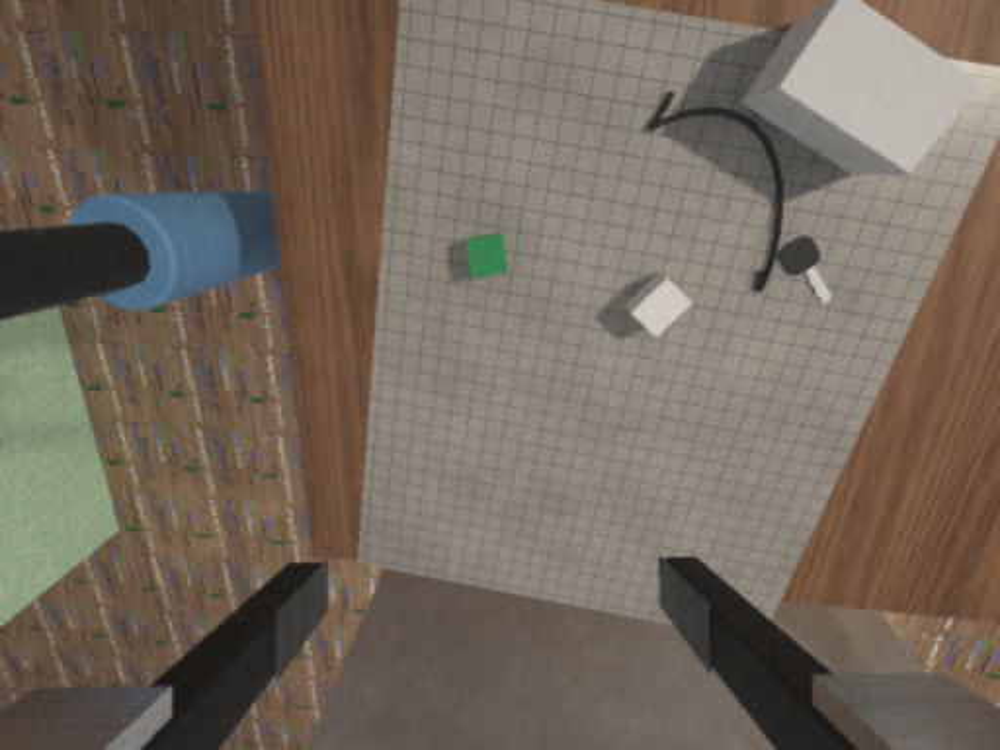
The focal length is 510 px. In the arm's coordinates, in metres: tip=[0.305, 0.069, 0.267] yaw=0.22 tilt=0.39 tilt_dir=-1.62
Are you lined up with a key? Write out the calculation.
Key: pixel (805, 264)
Where the gripper would land: (529, 325)
Offset right in the picture ~ 0.200 m
Offset up in the picture ~ 0.051 m
Picture right, in the arm's axes = (cos(yaw), sin(yaw)) = (cos(0.22), sin(0.22)) = (0.976, 0.218)
Picture up, in the arm's axes = (-sin(yaw), cos(yaw)) = (-0.218, 0.976)
Move = offset right * picture right + offset up * picture up = 0.200 * (0.976, 0.218) + 0.051 * (-0.218, 0.976) = (0.184, 0.093) m
New position = tip + move = (0.305, 0.069) + (0.184, 0.093) = (0.489, 0.162) m
Length of the move = sqrt(0.184**2 + 0.093**2) = 0.206 m
Lined up (within 0.02 m)? 0.206 >= 0.02, so no
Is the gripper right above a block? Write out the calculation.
Block: pixel (487, 254)
Where the gripper would land: (529, 325)
Offset right in the picture ~ -0.032 m
Offset up in the picture ~ 0.057 m
Picture right, in the arm's axes = (cos(yaw), sin(yaw)) = (cos(0.22), sin(0.22)) = (0.976, 0.218)
Picture up, in the arm's axes = (-sin(yaw), cos(yaw)) = (-0.218, 0.976)
Move = offset right * picture right + offset up * picture up = -0.032 * (0.976, 0.218) + 0.057 * (-0.218, 0.976) = (-0.044, 0.049) m
New position = tip + move = (0.305, 0.069) + (-0.044, 0.049) = (0.261, 0.118) m
Length of the move = sqrt((-0.044)**2 + 0.049**2) = 0.066 m
Lined up (within 0.02 m)? 0.066 >= 0.02, so no
